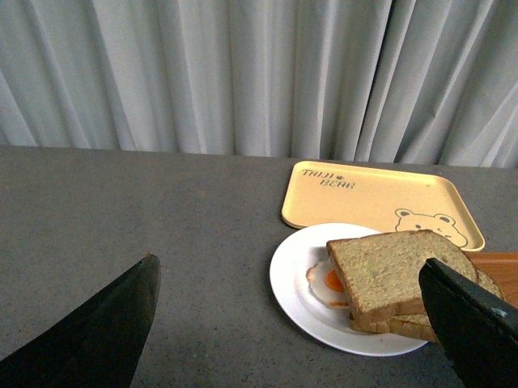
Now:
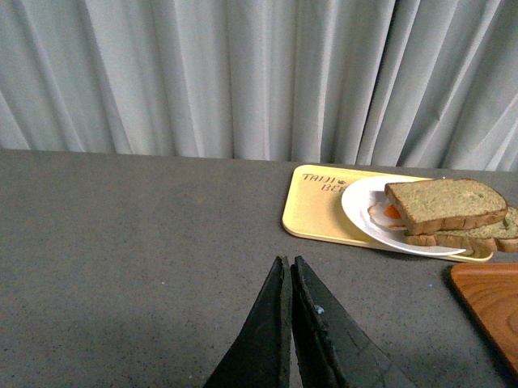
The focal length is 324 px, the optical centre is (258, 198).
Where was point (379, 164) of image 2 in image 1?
[377, 160]
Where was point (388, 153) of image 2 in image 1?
[385, 149]
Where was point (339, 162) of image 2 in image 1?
[338, 158]
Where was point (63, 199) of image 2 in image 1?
[70, 193]
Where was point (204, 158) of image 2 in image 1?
[207, 155]
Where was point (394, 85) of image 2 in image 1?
[391, 83]
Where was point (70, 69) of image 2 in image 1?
[77, 68]
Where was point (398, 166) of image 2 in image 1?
[396, 162]
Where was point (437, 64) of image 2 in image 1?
[432, 62]
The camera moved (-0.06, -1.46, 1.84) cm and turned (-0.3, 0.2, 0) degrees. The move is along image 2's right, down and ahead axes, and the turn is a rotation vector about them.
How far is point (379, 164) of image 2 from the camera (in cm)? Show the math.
In image 1: (377, 160)
Lens distortion: small
Corrected for the turn = (377, 160) rotated by (0.3, -0.2, 0) degrees = (376, 158)
Parallax in y = 158 − 164 = -6 px, too small to triangulate
Depth ≈ 69.9 cm
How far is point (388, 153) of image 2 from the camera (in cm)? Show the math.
In image 1: (385, 149)
Lens distortion: small
Corrected for the turn = (385, 149) rotated by (0.3, -0.2, 0) degrees = (384, 147)
Parallax in y = 147 − 153 = -6 px, too small to triangulate
Depth ≈ 67.8 cm
